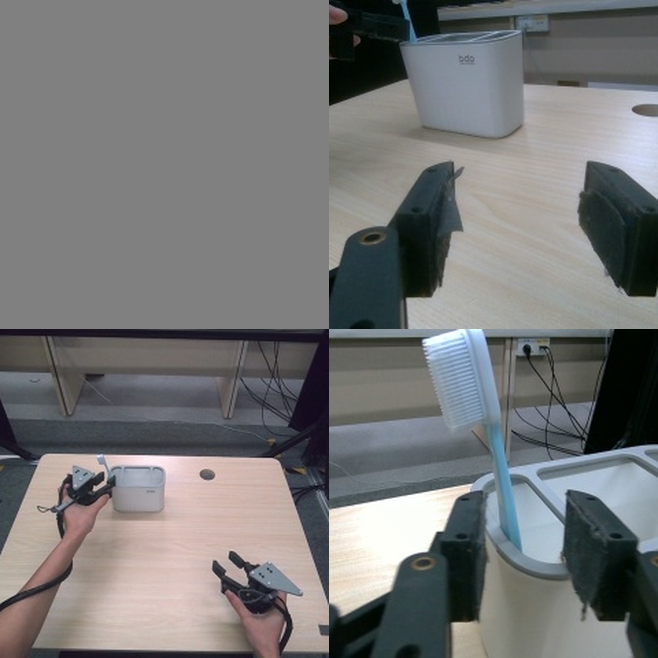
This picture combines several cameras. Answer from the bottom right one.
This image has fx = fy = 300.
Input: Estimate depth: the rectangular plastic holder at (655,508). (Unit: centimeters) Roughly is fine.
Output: Looks like 18 centimeters.
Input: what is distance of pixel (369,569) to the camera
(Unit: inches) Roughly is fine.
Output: Its depth is about 10 inches.
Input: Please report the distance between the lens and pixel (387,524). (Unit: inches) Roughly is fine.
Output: 12 inches or so.
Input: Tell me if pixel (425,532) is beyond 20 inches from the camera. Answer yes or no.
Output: No.
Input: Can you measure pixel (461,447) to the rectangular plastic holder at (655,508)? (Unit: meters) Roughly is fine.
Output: Roughly 1.79 meters.
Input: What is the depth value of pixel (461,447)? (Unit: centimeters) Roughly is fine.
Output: Its depth is about 191 centimeters.
